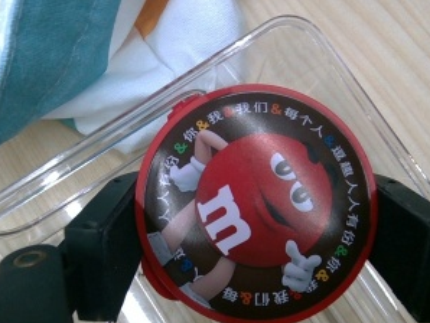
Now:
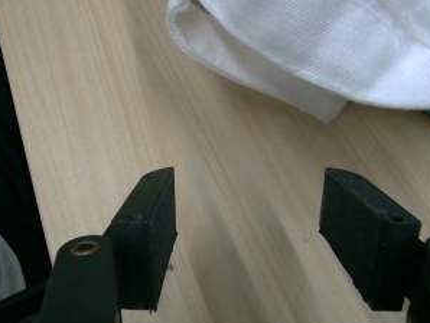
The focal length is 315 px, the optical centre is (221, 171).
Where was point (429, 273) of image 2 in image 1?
on the gripper
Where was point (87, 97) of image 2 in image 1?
out of view
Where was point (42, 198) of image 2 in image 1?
out of view
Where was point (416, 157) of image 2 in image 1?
[42, 157]
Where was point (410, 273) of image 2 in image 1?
on the gripper
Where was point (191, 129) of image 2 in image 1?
out of view
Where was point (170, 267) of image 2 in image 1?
out of view
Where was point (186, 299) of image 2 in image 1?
out of view
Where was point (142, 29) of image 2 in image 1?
out of view
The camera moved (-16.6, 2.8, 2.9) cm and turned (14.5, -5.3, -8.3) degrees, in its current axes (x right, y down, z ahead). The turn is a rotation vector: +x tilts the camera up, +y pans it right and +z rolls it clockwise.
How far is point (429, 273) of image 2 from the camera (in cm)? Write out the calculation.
Same point in image 1: it moves with the camera, so can't triangulate
Estimated depth ≈ 6.3 cm
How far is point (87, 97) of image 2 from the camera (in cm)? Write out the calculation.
Same point in image 1: out of view, so can't triangulate
Estimated depth ≈ 15.4 cm
